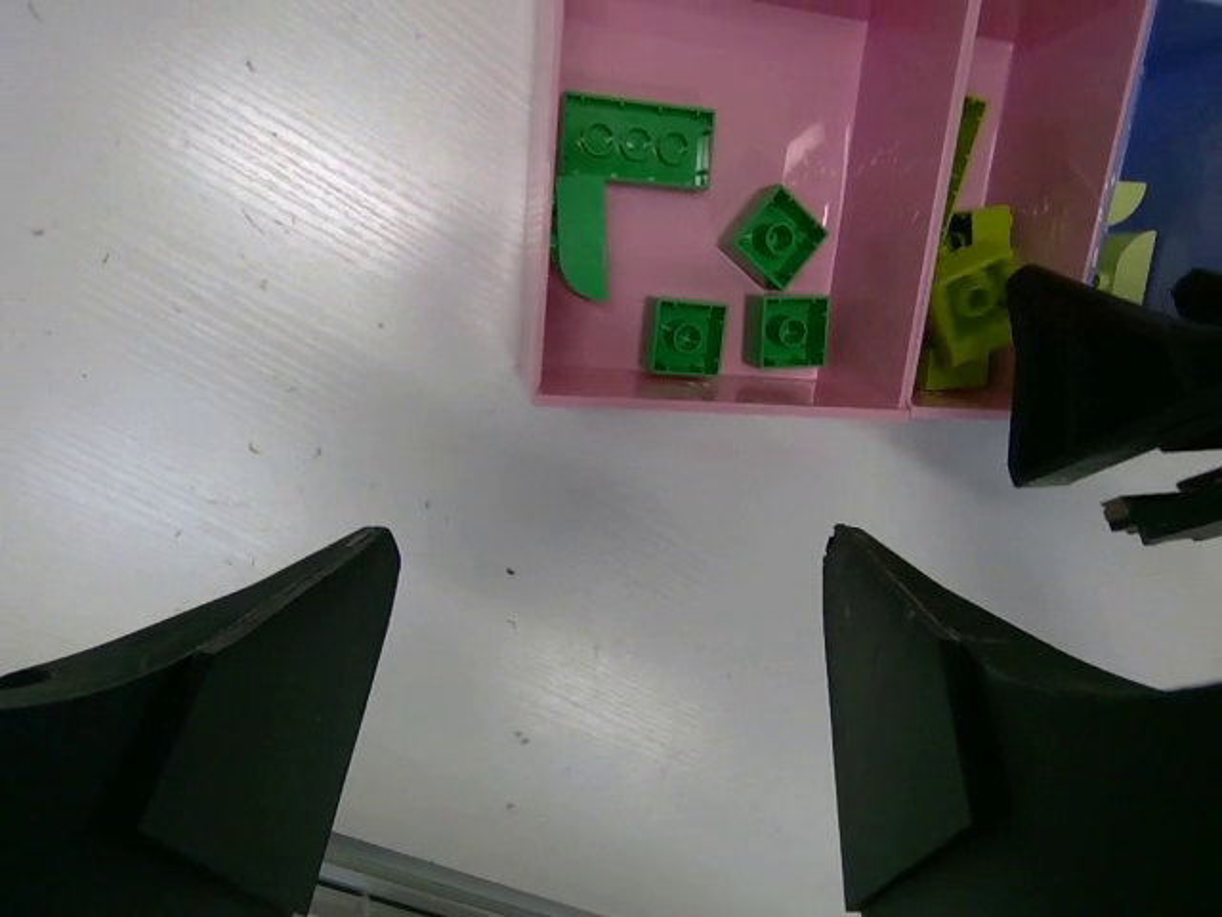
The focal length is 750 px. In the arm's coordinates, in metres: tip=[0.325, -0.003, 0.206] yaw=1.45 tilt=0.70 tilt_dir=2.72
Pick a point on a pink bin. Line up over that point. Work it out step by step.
Pink bin: at (833, 94)
Spot straight below the gripper: (494, 410)
Offset right in the image ~ 0.150 m
Offset up in the image ~ 0.138 m
Image right, in the arm's axes = (cos(yaw), sin(yaw)) = (cos(1.45), sin(1.45)) = (0.121, 0.993)
Image up, in the arm's axes = (-sin(yaw), cos(yaw)) = (-0.993, 0.121)
Move = offset right * image right + offset up * image up = 0.150 * (0.121, 0.993) + 0.138 * (-0.993, 0.121) = (-0.119, 0.166) m
New position = tip + move = (0.325, -0.003) + (-0.119, 0.166) = (0.206, 0.163) m
Distance to move = sqrt((-0.119)**2 + 0.166**2) = 0.204 m
Lined up before moving (within 0.02 m)? 0.204 >= 0.02, so no
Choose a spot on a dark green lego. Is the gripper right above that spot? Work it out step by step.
Dark green lego: at (787, 325)
Spot straight below the gripper: (494, 410)
Offset right in the image ~ 0.132 m
Offset up in the image ~ 0.037 m
Image right, in the arm's axes = (cos(yaw), sin(yaw)) = (cos(1.45), sin(1.45)) = (0.121, 0.993)
Image up, in the arm's axes = (-sin(yaw), cos(yaw)) = (-0.993, 0.121)
Move = offset right * image right + offset up * image up = 0.132 * (0.121, 0.993) + 0.037 * (-0.993, 0.121) = (-0.021, 0.136) m
New position = tip + move = (0.325, -0.003) + (-0.021, 0.136) = (0.304, 0.133) m
Distance to move = sqrt((-0.021)**2 + 0.136**2) = 0.138 m
Lined up (within 0.02 m)? 0.138 >= 0.02, so no
